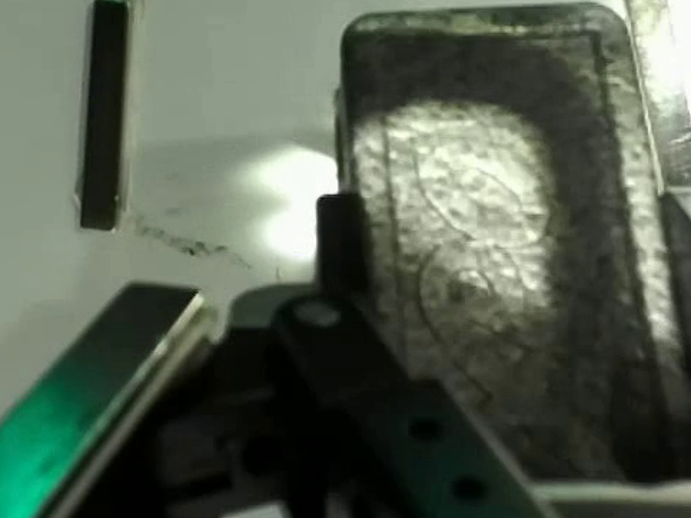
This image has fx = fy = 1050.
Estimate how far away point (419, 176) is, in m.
0.156
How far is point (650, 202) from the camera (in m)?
0.154
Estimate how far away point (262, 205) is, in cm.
26.2
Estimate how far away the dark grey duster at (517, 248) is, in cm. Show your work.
Actual size ≈ 4.3 cm
Edges: (367, 273), (662, 224)
Size in pixels = √((662 - 367)² + (273 - 224)²) = 299 px
Depth = focal length × actual size / size in pixels = 1050 × 4.3 / 299 = 15.1 cm
